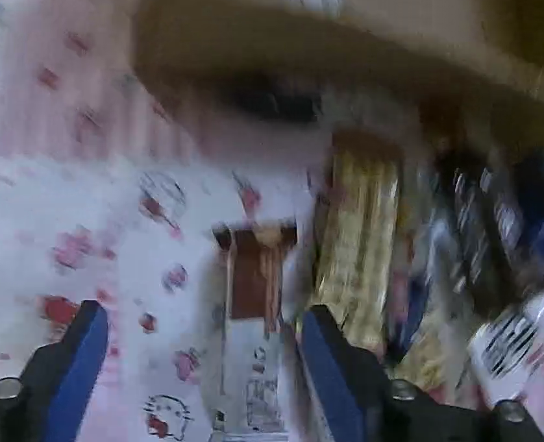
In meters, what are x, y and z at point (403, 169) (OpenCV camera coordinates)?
(0.060, -0.023, 0.175)

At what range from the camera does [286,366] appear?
6.08 inches

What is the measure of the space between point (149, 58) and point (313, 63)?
55 millimetres

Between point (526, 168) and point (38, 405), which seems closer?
point (38, 405)

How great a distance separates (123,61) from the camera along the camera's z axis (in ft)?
0.476

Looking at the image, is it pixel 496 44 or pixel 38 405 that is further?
pixel 496 44

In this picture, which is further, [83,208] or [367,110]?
[367,110]

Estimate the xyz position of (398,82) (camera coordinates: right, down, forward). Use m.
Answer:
(0.049, -0.051, 0.139)

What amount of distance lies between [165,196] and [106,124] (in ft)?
0.119

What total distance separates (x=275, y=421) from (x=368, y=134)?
5.13 inches

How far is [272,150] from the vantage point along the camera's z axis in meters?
0.165

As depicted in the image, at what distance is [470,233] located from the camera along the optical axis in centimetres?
18.6

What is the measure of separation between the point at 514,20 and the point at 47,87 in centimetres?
31.0

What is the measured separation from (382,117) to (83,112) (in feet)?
0.450

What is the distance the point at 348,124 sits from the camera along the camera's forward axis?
0.173 metres

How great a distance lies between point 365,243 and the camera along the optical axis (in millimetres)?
158

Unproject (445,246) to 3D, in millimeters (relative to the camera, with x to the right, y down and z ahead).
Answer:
(89, 13, 191)

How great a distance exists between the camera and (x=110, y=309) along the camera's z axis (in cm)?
13.3

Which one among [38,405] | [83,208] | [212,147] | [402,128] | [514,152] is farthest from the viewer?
[514,152]

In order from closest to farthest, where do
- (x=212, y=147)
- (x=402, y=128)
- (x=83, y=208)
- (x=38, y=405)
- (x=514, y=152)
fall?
(x=38, y=405) → (x=83, y=208) → (x=212, y=147) → (x=402, y=128) → (x=514, y=152)

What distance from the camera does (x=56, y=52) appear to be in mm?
133

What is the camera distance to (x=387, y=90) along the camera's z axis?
0.160 metres

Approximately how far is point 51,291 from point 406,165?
6.23 inches
